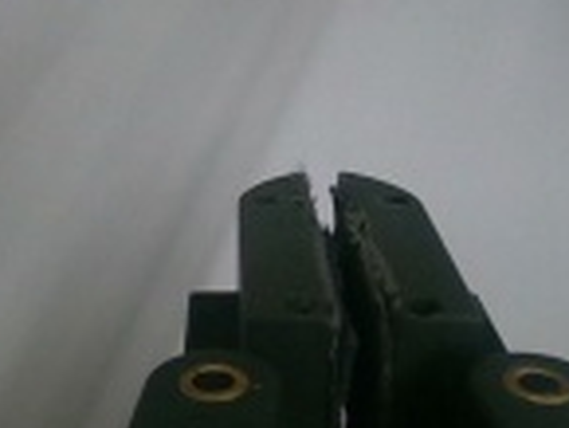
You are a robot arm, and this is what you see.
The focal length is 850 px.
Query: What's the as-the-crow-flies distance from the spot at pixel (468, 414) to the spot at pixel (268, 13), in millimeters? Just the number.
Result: 130
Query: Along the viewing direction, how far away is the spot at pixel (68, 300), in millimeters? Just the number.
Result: 146
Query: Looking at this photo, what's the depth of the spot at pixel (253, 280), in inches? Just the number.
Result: 3.2
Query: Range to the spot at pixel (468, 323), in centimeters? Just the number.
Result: 7.5
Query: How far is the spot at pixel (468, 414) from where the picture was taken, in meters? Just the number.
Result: 0.069
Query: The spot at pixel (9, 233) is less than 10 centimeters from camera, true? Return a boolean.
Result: false
